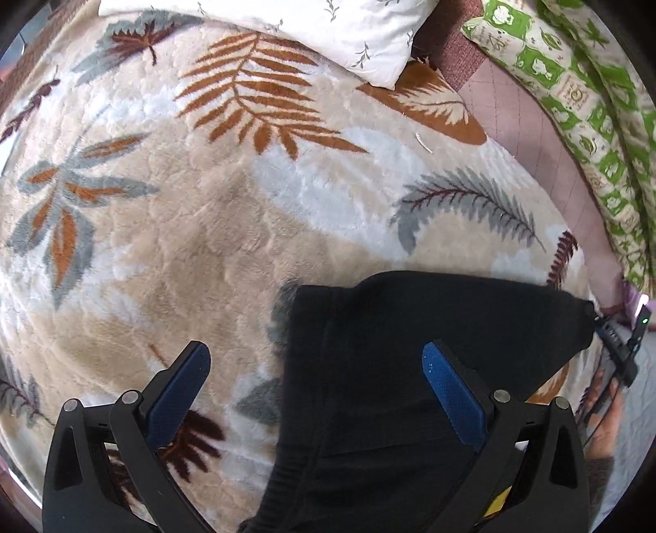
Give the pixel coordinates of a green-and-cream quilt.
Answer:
(581, 102)

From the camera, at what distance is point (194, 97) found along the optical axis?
14.2 cm

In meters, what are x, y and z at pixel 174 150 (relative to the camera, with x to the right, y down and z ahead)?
(-0.094, -0.078, 0.135)

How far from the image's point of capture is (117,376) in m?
0.107

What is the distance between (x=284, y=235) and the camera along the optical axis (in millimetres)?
149

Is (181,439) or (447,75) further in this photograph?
(447,75)

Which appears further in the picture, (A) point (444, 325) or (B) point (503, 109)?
(B) point (503, 109)

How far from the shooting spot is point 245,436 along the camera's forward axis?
12.6 centimetres

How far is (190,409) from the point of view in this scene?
119 mm

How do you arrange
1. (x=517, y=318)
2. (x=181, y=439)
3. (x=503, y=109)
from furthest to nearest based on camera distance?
(x=503, y=109) → (x=517, y=318) → (x=181, y=439)

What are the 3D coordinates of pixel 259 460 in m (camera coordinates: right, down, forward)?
(-0.036, 0.123, 0.125)

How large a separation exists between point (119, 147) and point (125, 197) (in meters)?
0.045

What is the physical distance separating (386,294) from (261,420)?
108 mm

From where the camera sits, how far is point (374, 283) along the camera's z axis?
144 millimetres

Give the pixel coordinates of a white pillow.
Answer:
(311, 29)

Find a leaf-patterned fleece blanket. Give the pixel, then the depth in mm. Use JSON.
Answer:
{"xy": [184, 229], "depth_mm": 132}

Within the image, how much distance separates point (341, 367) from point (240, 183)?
0.123m

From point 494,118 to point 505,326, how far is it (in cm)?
25.1

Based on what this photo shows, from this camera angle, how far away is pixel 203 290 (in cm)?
13.2

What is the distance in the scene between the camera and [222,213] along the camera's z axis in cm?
14.0
